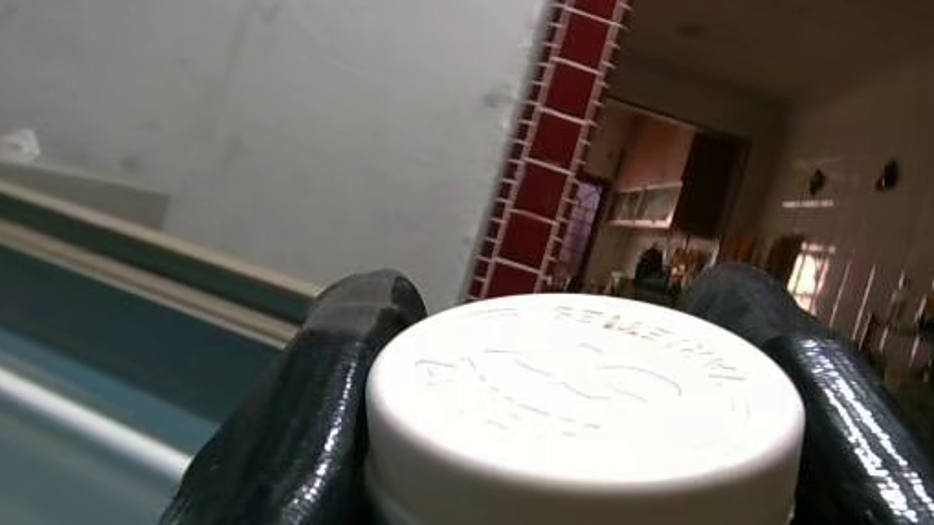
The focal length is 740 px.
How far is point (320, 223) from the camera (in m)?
0.889
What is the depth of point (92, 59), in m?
0.884
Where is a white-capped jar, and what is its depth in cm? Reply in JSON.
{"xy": [586, 487], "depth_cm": 5.2}
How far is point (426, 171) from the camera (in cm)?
89.5
